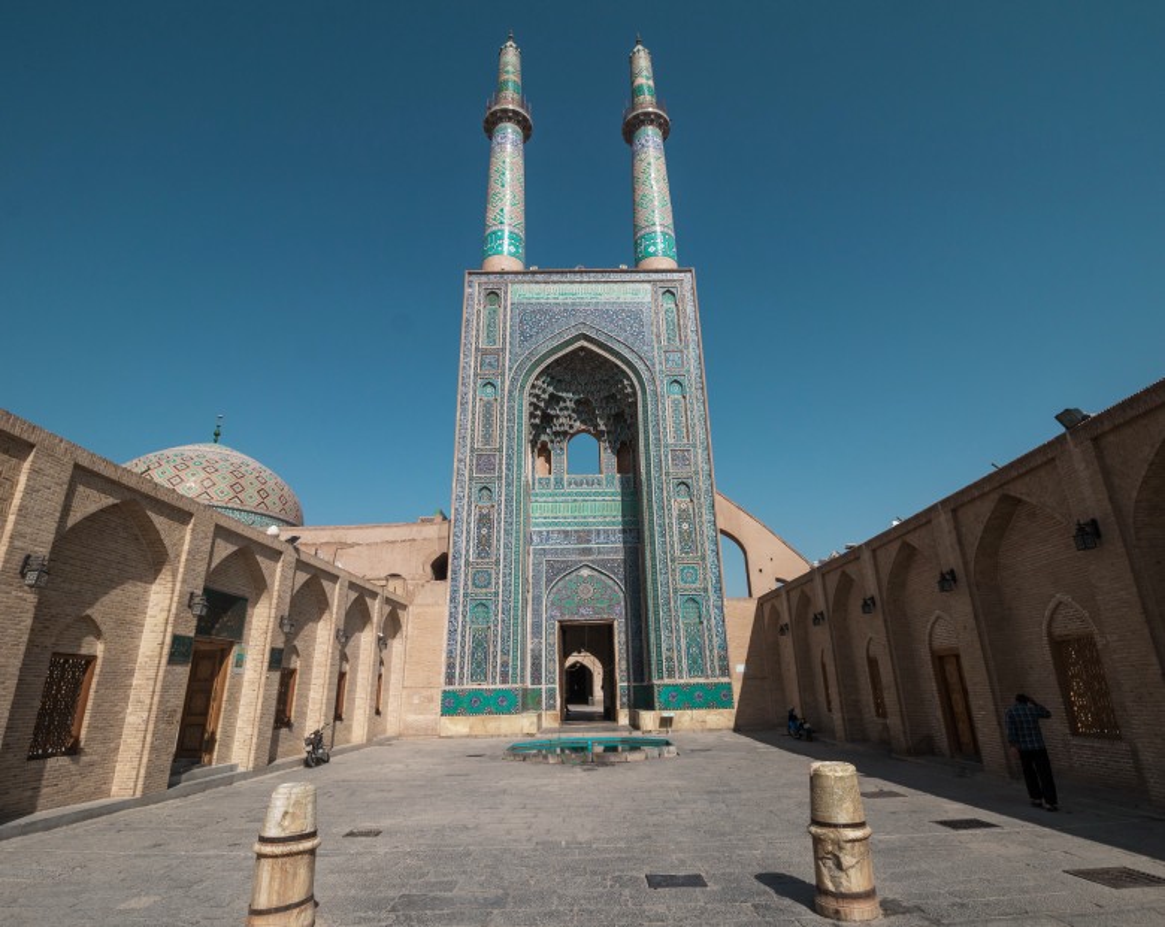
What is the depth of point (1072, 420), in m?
6.62
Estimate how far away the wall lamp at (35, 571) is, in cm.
620.3
